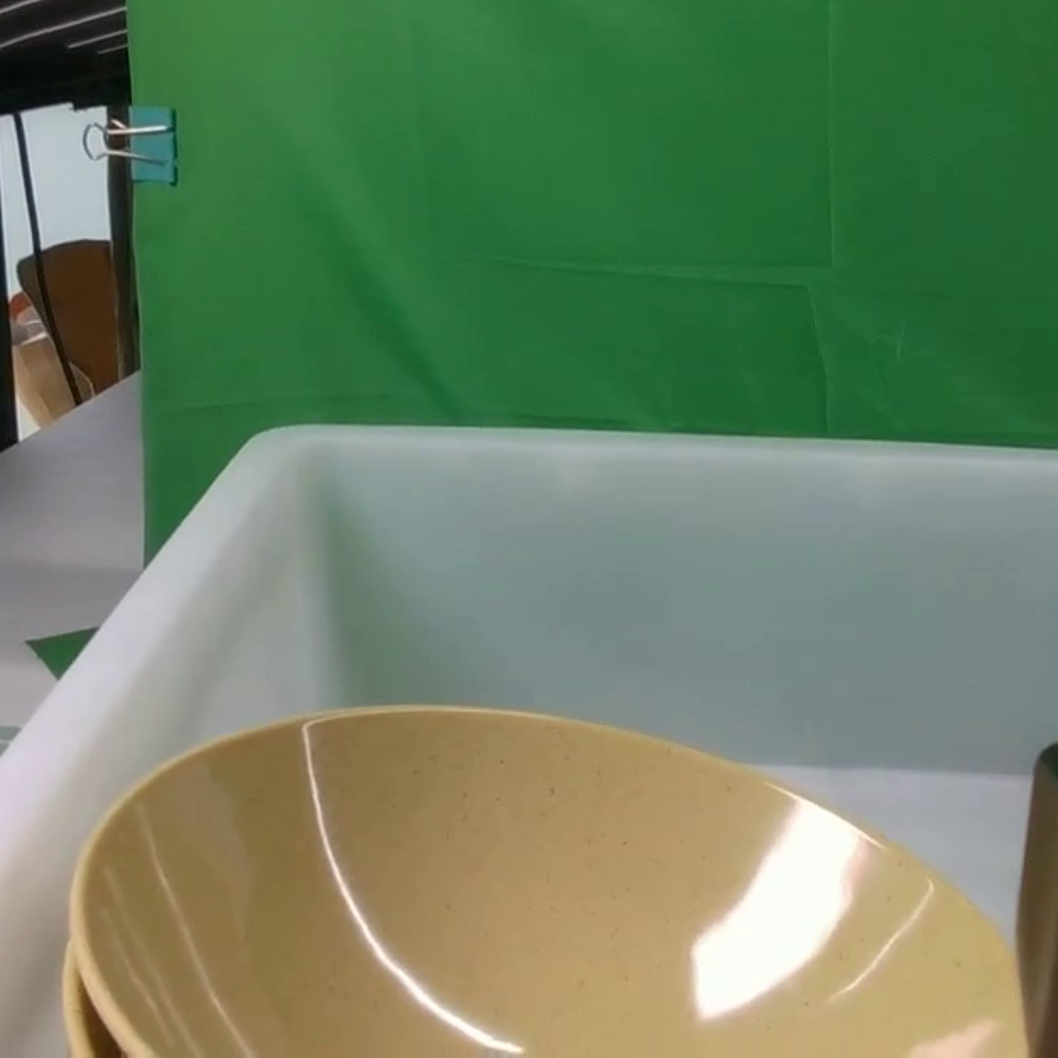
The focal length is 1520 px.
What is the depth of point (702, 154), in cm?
66.2
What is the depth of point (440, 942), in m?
0.421
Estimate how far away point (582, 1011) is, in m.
0.412
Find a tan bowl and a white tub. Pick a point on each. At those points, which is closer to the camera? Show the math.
Tan bowl: at (396, 883), depth ~ 42.6 cm
White tub: at (869, 616), depth ~ 67.1 cm
Compare the depths: 42.6 < 67.1
Answer: tan bowl
